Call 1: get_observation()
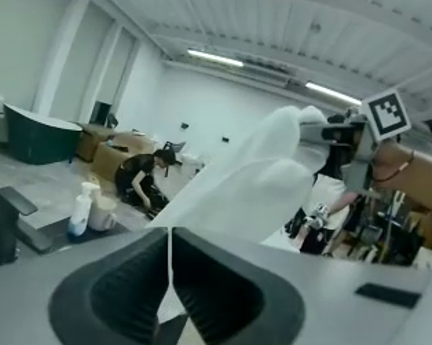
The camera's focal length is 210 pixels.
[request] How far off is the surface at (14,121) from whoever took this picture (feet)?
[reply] 5.6 ft
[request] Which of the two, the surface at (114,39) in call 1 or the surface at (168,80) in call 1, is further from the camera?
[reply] the surface at (168,80) in call 1
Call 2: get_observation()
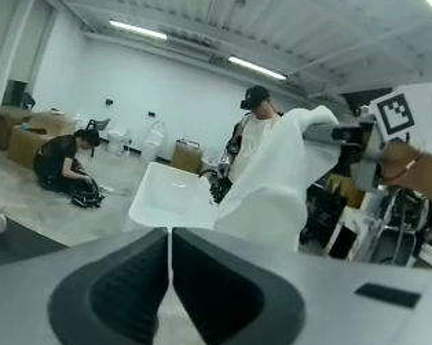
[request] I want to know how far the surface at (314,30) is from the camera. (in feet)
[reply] 8.3 ft
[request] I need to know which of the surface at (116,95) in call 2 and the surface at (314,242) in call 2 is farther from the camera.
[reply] the surface at (116,95) in call 2
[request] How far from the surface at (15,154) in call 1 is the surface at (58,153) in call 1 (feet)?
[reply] 2.0 ft
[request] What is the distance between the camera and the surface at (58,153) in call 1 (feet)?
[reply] 8.0 ft
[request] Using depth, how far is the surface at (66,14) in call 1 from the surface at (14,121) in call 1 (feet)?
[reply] 6.2 ft
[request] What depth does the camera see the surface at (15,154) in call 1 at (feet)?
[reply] 6.4 ft
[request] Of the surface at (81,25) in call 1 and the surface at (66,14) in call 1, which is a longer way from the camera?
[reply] the surface at (81,25) in call 1
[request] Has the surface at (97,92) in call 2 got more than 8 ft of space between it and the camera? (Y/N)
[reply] Y
